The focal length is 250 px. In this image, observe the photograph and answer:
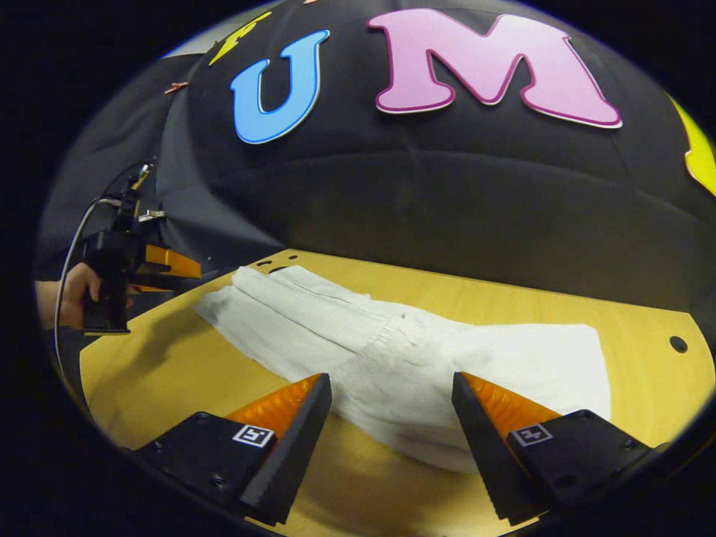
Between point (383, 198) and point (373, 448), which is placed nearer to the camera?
point (373, 448)

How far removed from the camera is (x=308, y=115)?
356 mm

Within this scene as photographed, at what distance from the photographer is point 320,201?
490 mm

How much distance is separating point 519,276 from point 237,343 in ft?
1.601

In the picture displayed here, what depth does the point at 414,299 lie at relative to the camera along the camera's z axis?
39.1 centimetres

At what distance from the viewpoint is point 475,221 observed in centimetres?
34.4

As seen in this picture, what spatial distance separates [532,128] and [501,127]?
4.5 cm

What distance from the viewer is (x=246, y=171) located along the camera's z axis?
0.535m

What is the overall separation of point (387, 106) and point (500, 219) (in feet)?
0.879

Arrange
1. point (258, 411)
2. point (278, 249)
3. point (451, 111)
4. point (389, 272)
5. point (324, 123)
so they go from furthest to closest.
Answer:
point (278, 249) → point (389, 272) → point (324, 123) → point (451, 111) → point (258, 411)

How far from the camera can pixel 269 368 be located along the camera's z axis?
0.262 m

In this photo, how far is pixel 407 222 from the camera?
1.363ft

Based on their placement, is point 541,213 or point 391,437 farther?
point 541,213

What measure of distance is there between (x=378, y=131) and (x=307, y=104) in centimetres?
15.7

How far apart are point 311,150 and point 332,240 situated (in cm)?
23.8

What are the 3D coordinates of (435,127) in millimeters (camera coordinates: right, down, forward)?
(103, -233, 278)

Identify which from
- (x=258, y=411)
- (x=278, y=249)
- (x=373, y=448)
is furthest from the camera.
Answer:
(x=278, y=249)

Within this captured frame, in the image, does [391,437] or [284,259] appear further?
[284,259]

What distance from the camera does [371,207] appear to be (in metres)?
0.433

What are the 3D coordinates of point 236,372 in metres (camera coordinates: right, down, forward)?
(-0.163, 0.148, 0.255)

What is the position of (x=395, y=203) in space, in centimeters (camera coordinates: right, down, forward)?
(6.2, -13.0, 40.1)

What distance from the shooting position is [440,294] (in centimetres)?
39.5

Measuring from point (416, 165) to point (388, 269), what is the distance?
0.256m
